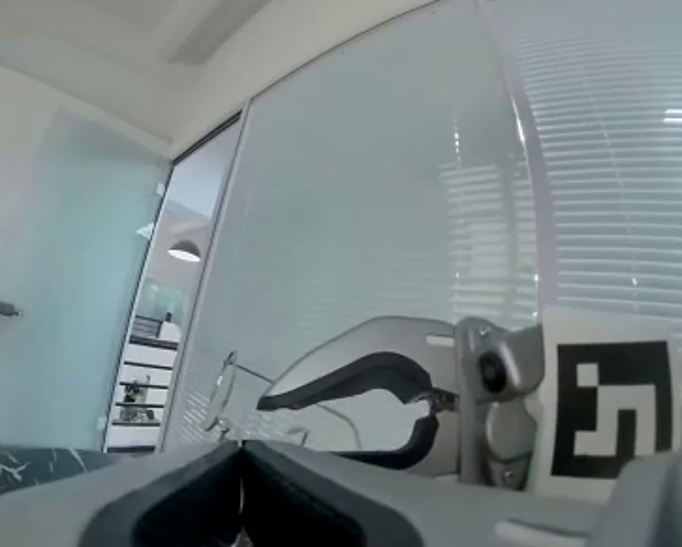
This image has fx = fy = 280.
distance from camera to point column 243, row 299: 92 cm.
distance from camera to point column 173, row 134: 191 cm.
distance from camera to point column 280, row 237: 92 cm.
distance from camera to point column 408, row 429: 56 cm.
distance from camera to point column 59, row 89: 114 cm.
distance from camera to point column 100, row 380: 132 cm.
